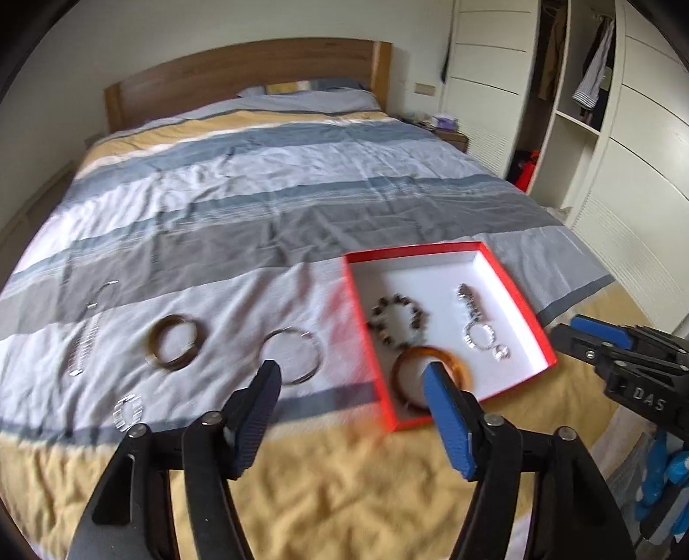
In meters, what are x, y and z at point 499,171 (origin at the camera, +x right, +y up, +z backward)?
(0.937, 0.680, -1.358)

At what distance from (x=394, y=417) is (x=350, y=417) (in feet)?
0.156

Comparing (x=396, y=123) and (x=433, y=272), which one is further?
(x=396, y=123)

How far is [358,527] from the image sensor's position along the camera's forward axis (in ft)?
0.489

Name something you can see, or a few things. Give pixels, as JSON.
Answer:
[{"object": "thin silver hoop", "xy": [294, 356]}, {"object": "dark brown bangle", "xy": [176, 343]}, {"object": "long silver chain", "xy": [86, 343]}]

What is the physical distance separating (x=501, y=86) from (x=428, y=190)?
1.315 metres

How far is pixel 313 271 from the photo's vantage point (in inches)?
14.21

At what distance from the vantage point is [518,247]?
0.427 metres

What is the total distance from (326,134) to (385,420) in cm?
94.8

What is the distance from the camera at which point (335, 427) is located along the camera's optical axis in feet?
0.709

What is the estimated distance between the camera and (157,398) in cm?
21.2

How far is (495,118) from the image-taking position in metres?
1.249

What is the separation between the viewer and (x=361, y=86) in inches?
54.39

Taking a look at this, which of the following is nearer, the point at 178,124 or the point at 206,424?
the point at 206,424

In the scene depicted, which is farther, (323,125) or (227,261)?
(323,125)

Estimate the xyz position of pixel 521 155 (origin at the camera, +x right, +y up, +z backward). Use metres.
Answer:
(1.107, 0.810, -1.305)

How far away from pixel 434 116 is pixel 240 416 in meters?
2.056

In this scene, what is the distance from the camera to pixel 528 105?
1.015 meters
